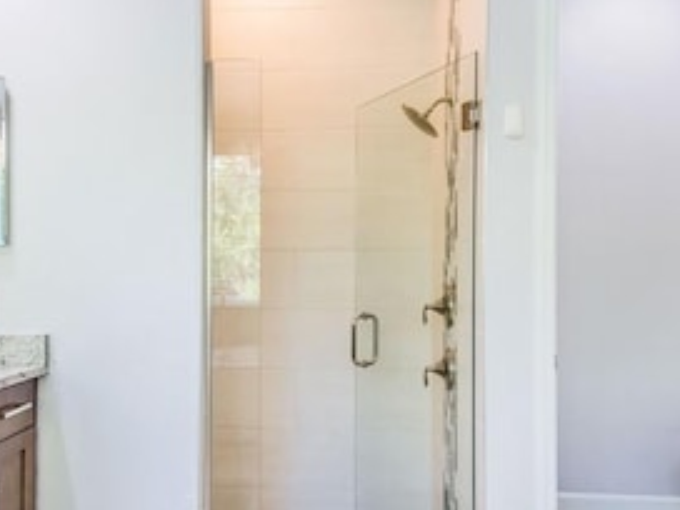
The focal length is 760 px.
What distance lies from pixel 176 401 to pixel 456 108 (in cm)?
134

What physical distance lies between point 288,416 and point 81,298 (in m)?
1.31

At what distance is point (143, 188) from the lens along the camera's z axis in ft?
7.77

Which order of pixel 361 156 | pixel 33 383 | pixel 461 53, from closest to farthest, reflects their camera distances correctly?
pixel 33 383 → pixel 461 53 → pixel 361 156

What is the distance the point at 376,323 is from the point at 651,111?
1655 mm

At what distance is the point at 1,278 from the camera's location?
2335 millimetres

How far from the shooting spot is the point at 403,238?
317 cm

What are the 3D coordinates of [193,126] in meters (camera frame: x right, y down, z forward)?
(-0.47, -0.41, 2.38)

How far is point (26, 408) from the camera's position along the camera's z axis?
2.20m

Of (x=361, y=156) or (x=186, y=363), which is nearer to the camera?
(x=186, y=363)

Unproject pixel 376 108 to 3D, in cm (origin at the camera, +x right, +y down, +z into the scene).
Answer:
(13, -60, 323)

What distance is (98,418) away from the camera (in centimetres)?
233

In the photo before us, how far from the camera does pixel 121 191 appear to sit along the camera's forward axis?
237 cm

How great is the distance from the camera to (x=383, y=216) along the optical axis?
3236 mm

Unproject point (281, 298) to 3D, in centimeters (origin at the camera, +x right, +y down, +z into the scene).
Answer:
(-28, 20, 339)

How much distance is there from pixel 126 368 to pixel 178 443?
293 mm

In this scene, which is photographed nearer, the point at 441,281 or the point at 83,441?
the point at 83,441

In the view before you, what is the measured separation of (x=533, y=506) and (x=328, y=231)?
1501 millimetres

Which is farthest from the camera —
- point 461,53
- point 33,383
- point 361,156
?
point 361,156

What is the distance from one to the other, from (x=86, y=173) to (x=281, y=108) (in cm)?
125

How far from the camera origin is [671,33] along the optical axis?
12.2 ft

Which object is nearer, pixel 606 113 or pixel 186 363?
pixel 186 363

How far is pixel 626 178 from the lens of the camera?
372 centimetres
